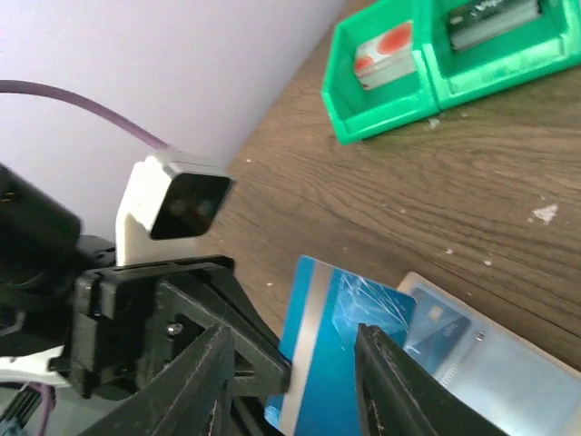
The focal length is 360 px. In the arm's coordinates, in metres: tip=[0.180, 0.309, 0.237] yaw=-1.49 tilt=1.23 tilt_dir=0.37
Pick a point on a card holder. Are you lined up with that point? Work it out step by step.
Card holder: pixel (525, 391)
Spot straight below the gripper: below the picture
Error right in the picture ≈ 0.024 m
Error up in the picture ≈ 0.026 m
Picture right, in the arm's axes = (cos(yaw), sin(yaw)) = (cos(-1.49), sin(-1.49)) = (0.081, -0.997)
Picture up, in the arm's axes = (-sin(yaw), cos(yaw)) = (0.997, 0.081)
Move = error right * picture right + error up * picture up = 0.024 * (0.081, -0.997) + 0.026 * (0.997, 0.081) = (0.028, -0.022) m
Goal = tip + move = (0.180, 0.309) + (0.028, -0.022) = (0.208, 0.287) m
Distance to move = sqrt(0.028^2 + (-0.022)^2) = 0.036 m
Lined up (within 0.02 m)? 0.036 >= 0.02, so no
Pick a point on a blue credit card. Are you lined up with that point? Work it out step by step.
Blue credit card: pixel (438, 327)
Spot straight below the gripper: below the picture
Error right in the picture ≈ -0.018 m
Error up in the picture ≈ 0.079 m
Picture right, in the arm's axes = (cos(yaw), sin(yaw)) = (cos(-1.49), sin(-1.49)) = (0.081, -0.997)
Picture up, in the arm's axes = (-sin(yaw), cos(yaw)) = (0.997, 0.081)
Move = error right * picture right + error up * picture up = -0.018 * (0.081, -0.997) + 0.079 * (0.997, 0.081) = (0.077, 0.024) m
Goal = tip + move = (0.180, 0.309) + (0.077, 0.024) = (0.257, 0.333) m
Distance to move = sqrt(0.077^2 + 0.024^2) = 0.081 m
Lined up (within 0.02 m)? 0.081 >= 0.02, so no
